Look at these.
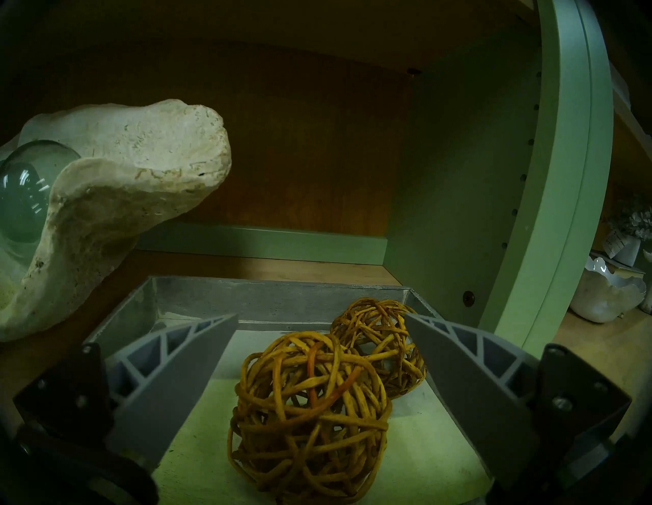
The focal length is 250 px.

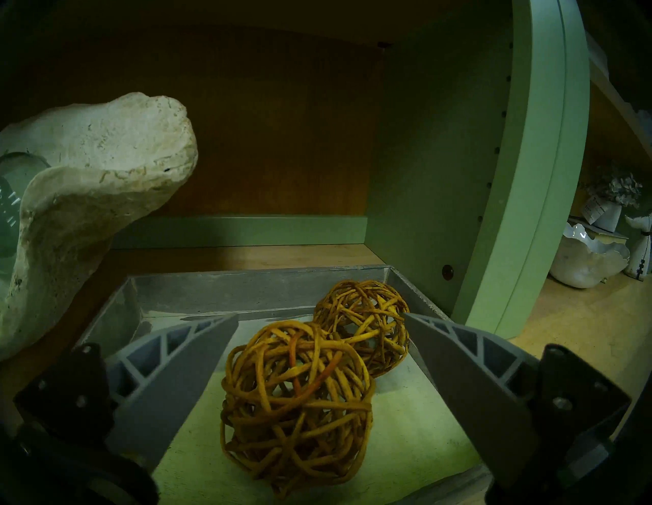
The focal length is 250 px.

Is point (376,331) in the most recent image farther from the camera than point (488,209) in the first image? No.
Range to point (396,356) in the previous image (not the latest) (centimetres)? 15.4
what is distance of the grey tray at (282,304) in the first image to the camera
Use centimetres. 24.9
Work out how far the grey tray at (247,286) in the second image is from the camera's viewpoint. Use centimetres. 24.2
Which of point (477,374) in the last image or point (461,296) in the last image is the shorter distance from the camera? point (477,374) in the last image
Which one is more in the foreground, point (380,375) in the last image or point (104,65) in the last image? point (380,375) in the last image
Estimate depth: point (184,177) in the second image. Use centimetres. 15.5
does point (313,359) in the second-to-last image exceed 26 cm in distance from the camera No.
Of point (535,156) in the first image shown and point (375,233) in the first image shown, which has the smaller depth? point (535,156) in the first image shown
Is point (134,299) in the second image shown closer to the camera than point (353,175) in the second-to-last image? Yes.
